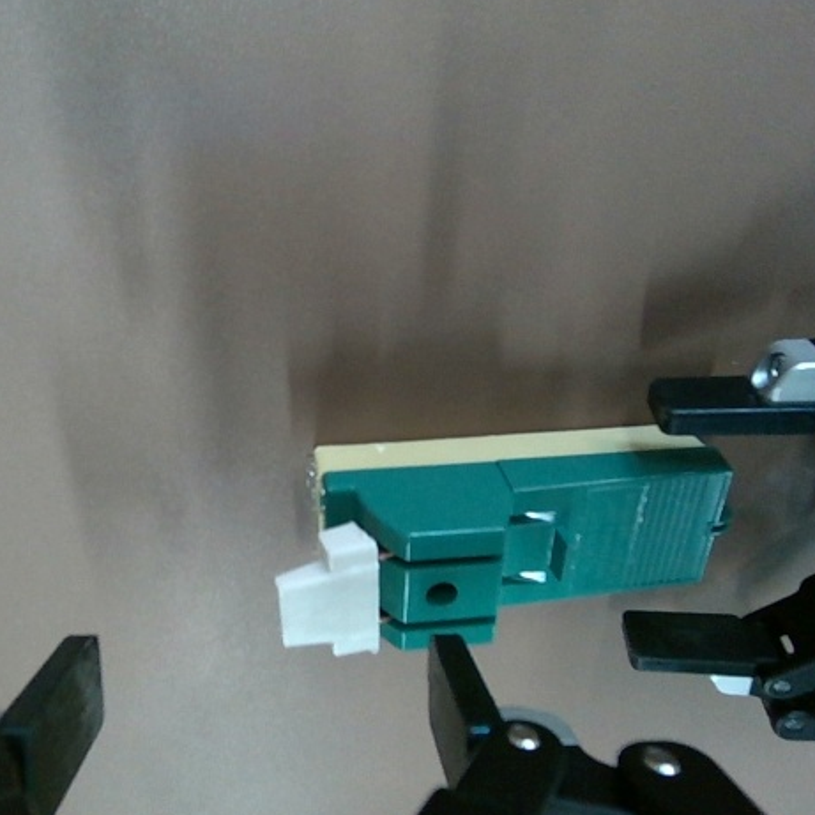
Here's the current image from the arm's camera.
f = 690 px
Input: Teleop check: in the wrist view, should I jog up or down to line up with the green housing, and how far? Report lengths in centimeters. Roughly is fine.
Output: I'd say 3 centimeters up.
Input: Camera distance of the green housing? Report lengths in centimeters. Roughly is fine.
Output: 18 centimeters from the camera.
